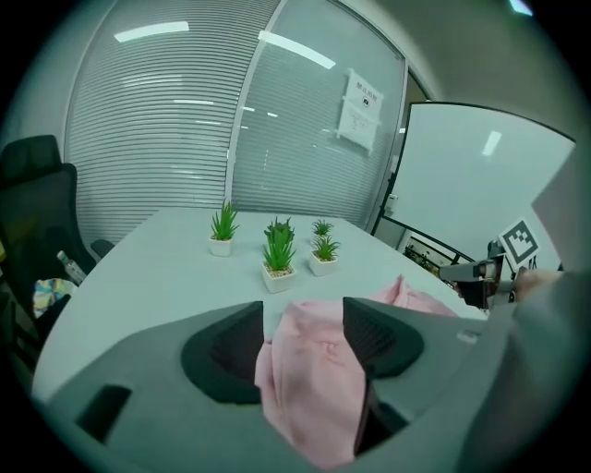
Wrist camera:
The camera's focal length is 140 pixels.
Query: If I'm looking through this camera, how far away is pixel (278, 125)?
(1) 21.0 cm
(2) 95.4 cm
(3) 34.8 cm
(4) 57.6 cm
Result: (4) 57.6 cm
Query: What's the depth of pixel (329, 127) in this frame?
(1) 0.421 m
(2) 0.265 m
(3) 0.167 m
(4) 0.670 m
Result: (4) 0.670 m
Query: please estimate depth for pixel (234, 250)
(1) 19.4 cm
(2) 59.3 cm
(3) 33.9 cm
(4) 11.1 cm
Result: (3) 33.9 cm
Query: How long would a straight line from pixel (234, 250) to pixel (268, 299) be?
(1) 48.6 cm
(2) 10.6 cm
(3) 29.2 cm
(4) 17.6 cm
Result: (4) 17.6 cm
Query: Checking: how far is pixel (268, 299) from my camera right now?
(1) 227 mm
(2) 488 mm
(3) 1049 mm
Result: (1) 227 mm
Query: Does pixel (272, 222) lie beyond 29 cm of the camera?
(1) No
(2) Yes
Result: (2) Yes
